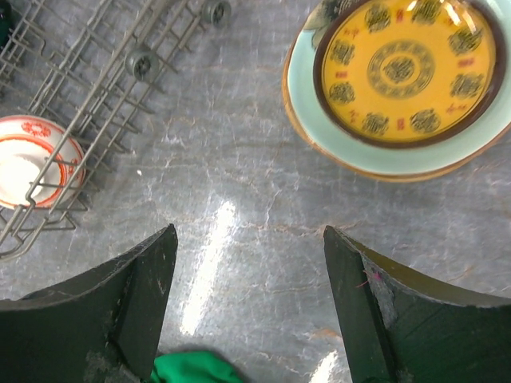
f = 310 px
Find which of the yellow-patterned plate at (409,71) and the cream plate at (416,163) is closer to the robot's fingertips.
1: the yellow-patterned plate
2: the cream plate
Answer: 2: the cream plate
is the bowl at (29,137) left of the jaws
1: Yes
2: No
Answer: 1: Yes
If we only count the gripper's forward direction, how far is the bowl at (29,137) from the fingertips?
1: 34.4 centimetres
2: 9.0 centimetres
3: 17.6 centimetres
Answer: 3: 17.6 centimetres
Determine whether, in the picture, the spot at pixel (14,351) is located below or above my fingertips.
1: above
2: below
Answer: 2: below
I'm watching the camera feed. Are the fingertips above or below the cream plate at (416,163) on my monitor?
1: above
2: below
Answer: 2: below
